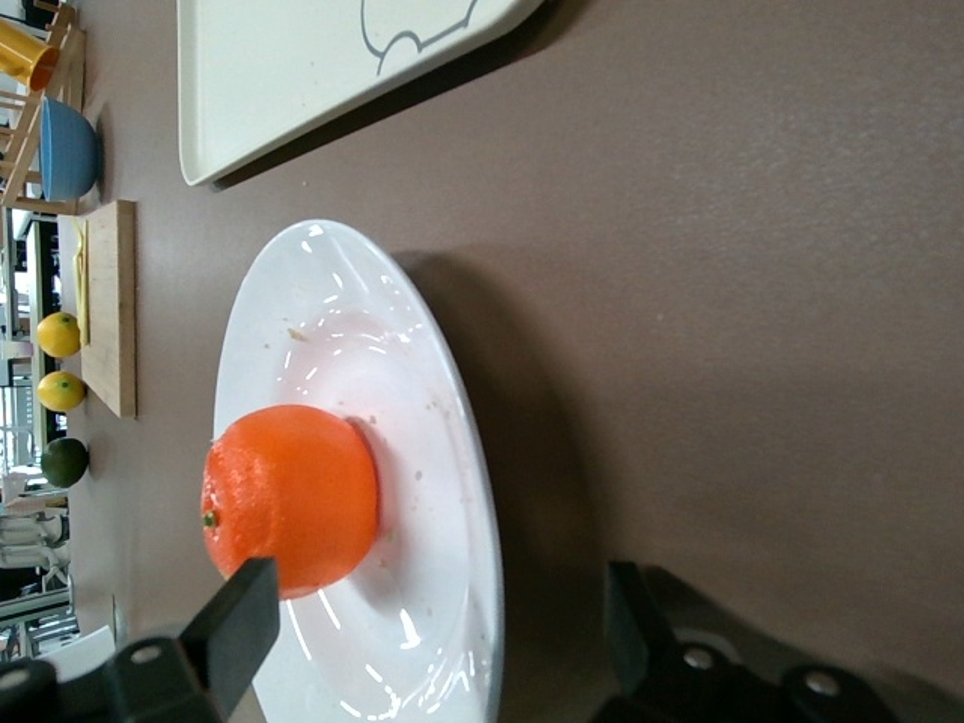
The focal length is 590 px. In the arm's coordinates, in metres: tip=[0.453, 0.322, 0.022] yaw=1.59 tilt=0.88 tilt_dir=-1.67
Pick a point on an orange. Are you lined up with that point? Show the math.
Orange: at (289, 496)
Where the gripper would land if lowered vertically: (522, 551)
Offset right in the image: about -0.069 m
Offset up in the image: about 0.013 m
Image right, in the arm's axes = (cos(yaw), sin(yaw)) = (cos(1.59), sin(1.59)) = (-0.019, 1.000)
Image up, in the arm's axes = (-sin(yaw), cos(yaw)) = (-1.000, -0.019)
Move = offset right * image right + offset up * image up = -0.069 * (-0.019, 1.000) + 0.013 * (-1.000, -0.019) = (-0.012, -0.069) m
Goal = tip + move = (0.453, 0.322) + (-0.012, -0.069) = (0.441, 0.253) m
Length of the move = sqrt((-0.012)^2 + (-0.069)^2) = 0.070 m
Lined up (within 0.02 m)? 0.070 >= 0.02, so no
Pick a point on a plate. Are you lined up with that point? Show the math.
Plate: at (333, 332)
Where the gripper would land if lowered vertically: (522, 551)
Offset right in the image: about -0.095 m
Offset up in the image: about 0.072 m
Image right, in the arm's axes = (cos(yaw), sin(yaw)) = (cos(1.59), sin(1.59)) = (-0.019, 1.000)
Image up, in the arm's axes = (-sin(yaw), cos(yaw)) = (-1.000, -0.019)
Move = offset right * image right + offset up * image up = -0.095 * (-0.019, 1.000) + 0.072 * (-1.000, -0.019) = (-0.070, -0.096) m
Goal = tip + move = (0.453, 0.322) + (-0.070, -0.096) = (0.383, 0.226) m
Length of the move = sqrt((-0.070)^2 + (-0.096)^2) = 0.119 m
Lined up (within 0.02 m)? 0.119 >= 0.02, so no
